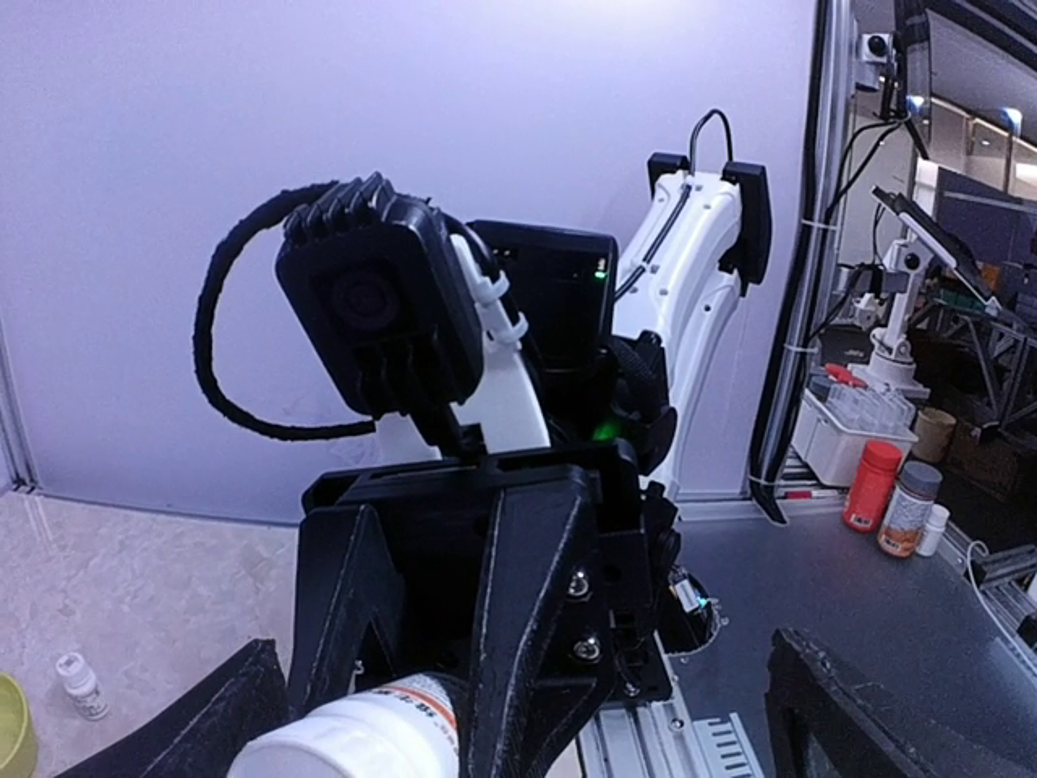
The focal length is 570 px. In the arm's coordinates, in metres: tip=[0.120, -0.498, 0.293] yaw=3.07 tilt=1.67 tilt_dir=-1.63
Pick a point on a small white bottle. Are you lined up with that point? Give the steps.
Small white bottle: at (76, 676)
Where the gripper would land if it went straight down: (526, 682)
Offset right in the picture ≈ -0.311 m
Offset up in the picture ≈ 0.130 m
Picture right, in the arm's axes = (cos(yaw), sin(yaw)) = (cos(3.07), sin(3.07)) = (-0.997, 0.072)
Picture up, in the arm's axes = (-sin(yaw), cos(yaw)) = (-0.072, -0.997)
Move = offset right × picture right + offset up × picture up = -0.311 × (-0.997, 0.072) + 0.130 × (-0.072, -0.997) = (0.301, -0.152) m
New position = tip + move = (0.120, -0.498) + (0.301, -0.152) = (0.421, -0.650) m
Length of the move = √(0.301² + (-0.152)²) = 0.337 m
Lined up (within 0.02 m)? 0.337 ≥ 0.02, so no
